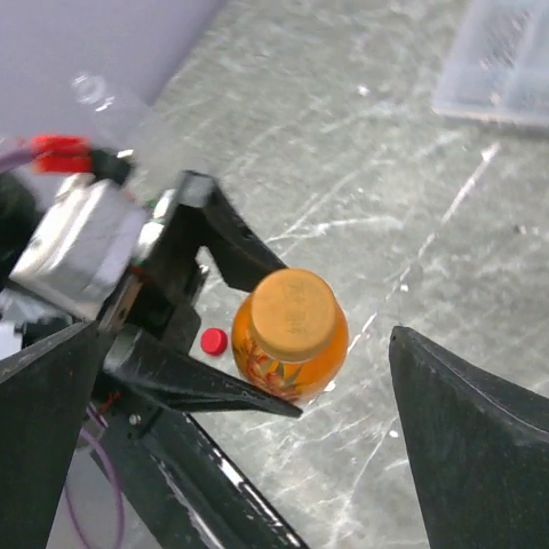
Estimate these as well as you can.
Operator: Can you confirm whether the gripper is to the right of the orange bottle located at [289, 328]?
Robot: no
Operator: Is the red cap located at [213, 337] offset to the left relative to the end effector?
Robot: yes
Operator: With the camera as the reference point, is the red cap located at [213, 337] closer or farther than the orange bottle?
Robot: farther
